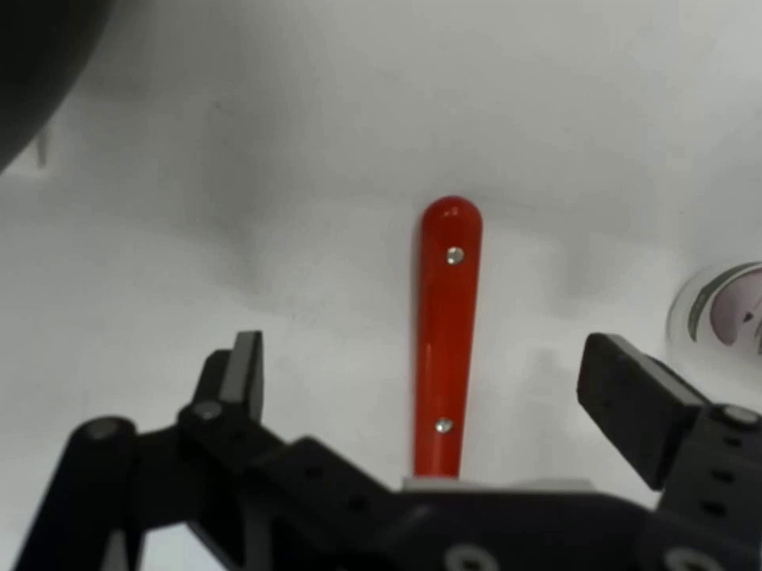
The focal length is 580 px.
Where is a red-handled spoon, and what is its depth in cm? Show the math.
Position in the image: (446, 337)
Endpoints: (414, 335), (472, 338)
Span in pixels = √((472 − 414)² + (338 − 335)²) = 58 px
Actual span ≈ 1.7 cm
Distance from the camera = focal length × actual span / span in pixels = 580 × 1.7 / 58 = 17.0 cm
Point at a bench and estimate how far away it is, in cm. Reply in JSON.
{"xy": [40, 333], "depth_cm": 18.6}
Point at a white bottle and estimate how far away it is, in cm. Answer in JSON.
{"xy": [747, 341], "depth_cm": 14.6}
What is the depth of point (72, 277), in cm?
18.3
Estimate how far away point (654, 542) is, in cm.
7.6
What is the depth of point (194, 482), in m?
0.112
